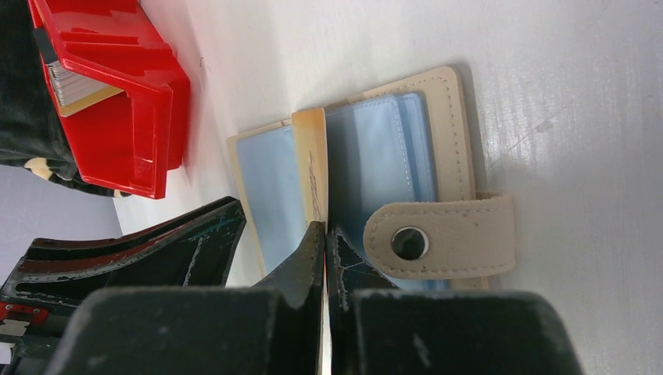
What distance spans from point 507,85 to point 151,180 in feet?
0.918

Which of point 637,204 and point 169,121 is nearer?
point 637,204

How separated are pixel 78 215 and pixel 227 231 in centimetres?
66.2

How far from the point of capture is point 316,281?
0.268ft

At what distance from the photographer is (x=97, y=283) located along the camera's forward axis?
0.555 feet

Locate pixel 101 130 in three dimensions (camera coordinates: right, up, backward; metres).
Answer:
(-0.216, 0.055, -0.317)

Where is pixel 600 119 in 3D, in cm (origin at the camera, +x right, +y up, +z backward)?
(6.5, 1.7, -8.1)

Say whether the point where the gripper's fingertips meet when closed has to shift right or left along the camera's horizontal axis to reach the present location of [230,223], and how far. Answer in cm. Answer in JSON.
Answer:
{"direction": "left", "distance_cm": 6.2}

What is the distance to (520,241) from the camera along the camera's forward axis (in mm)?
101

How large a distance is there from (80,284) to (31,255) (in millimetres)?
39

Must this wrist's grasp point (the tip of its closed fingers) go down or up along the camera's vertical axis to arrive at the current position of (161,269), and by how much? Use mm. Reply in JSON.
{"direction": "down", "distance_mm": 29}

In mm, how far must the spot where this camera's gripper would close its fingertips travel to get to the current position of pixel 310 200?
17

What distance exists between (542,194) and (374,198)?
5.8cm

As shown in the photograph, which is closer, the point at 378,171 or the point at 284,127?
the point at 378,171

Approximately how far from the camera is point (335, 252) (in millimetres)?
103

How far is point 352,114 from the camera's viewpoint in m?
0.134

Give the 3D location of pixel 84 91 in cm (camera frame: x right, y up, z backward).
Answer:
(-22.4, 8.9, -30.5)

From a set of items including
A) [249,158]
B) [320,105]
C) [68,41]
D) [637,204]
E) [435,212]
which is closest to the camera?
[637,204]

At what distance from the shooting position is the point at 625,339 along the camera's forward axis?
0.087 metres

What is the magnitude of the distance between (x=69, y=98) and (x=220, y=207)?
20.8 cm

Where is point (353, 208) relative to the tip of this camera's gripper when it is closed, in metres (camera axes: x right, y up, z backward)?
(0.012, 0.008, 0.005)

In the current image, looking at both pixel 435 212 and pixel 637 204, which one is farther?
pixel 435 212

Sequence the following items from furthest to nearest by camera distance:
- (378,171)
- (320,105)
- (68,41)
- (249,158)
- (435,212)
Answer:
(68,41), (249,158), (320,105), (378,171), (435,212)

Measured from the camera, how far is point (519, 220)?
10.0 centimetres

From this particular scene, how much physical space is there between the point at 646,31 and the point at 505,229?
5.6 centimetres

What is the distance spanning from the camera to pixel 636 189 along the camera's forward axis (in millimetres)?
79

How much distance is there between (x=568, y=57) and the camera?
0.083 meters
